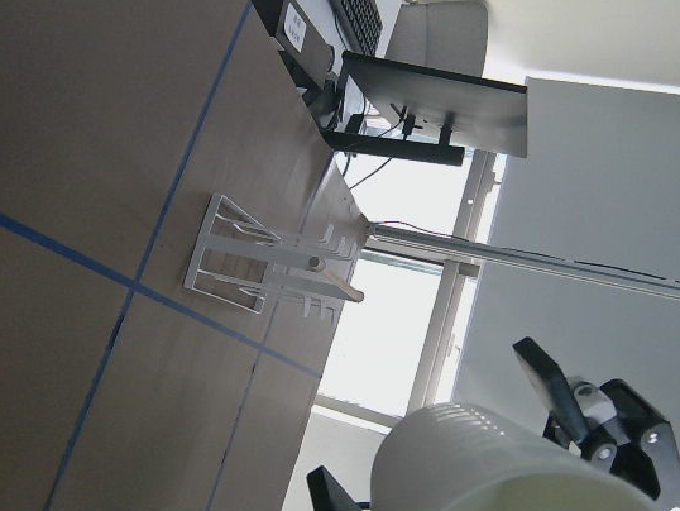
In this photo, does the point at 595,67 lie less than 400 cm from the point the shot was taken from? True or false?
True
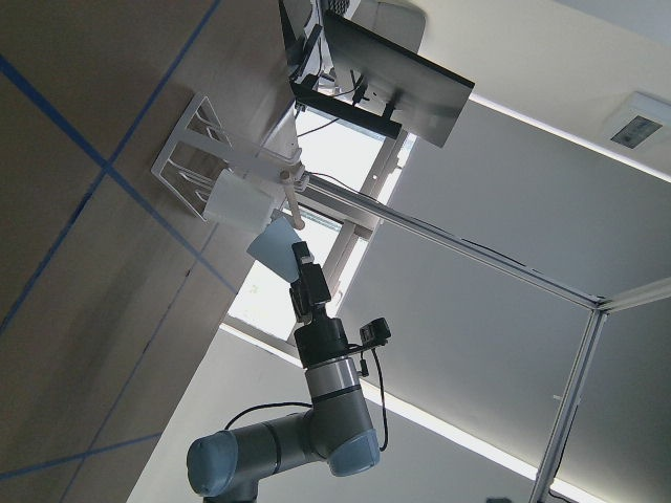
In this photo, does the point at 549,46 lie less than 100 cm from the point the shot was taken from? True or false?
False
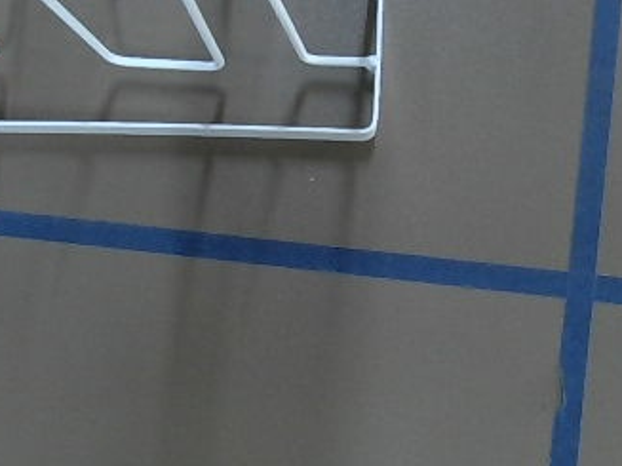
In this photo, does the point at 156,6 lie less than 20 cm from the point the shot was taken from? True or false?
False
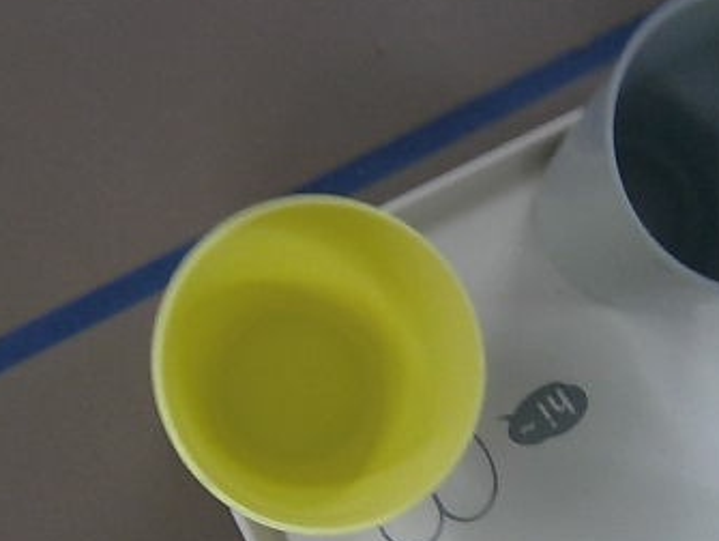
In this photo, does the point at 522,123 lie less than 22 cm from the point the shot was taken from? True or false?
False
